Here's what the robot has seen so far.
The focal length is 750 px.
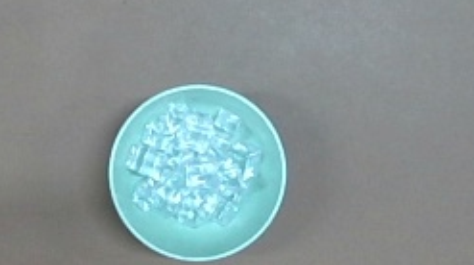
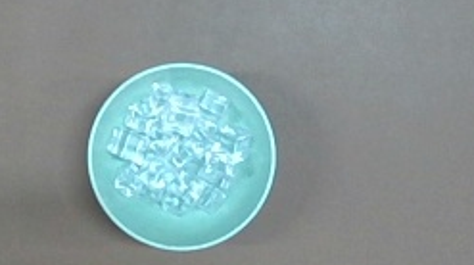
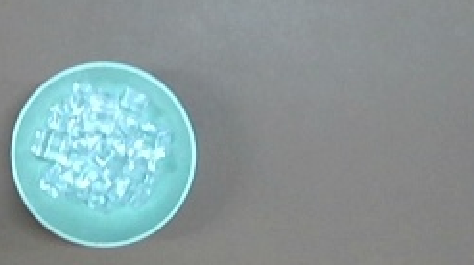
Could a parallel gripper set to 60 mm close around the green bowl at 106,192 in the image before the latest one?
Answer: No
